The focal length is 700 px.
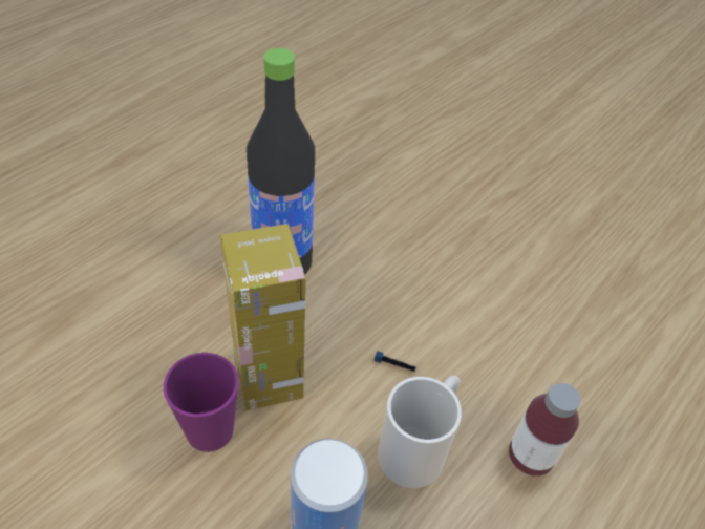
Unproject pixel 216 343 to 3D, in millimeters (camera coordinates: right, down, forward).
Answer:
(-159, 93, 813)

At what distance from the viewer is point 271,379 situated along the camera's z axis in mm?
724

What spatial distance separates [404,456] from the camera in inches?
26.24

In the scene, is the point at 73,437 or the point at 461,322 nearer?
the point at 73,437

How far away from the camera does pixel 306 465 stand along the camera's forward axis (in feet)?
1.95

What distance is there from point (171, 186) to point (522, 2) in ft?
2.72

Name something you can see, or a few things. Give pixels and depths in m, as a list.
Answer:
- box (265,314): 0.638 m
- bottle (546,430): 0.668 m
- can (327,486): 0.582 m
- cup (204,395): 0.733 m

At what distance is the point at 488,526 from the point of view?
27.26 inches

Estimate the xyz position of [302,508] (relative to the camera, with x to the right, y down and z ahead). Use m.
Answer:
(-0.042, 0.206, 0.587)

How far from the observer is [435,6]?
135.7cm

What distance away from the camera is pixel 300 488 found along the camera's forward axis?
579 mm

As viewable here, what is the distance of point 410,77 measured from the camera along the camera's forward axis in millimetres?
1195

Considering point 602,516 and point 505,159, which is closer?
point 602,516

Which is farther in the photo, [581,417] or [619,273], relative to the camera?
[619,273]

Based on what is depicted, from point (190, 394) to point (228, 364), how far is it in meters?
0.07

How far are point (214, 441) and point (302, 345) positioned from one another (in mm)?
133

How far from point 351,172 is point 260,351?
1.373 ft

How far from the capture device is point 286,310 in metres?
0.64
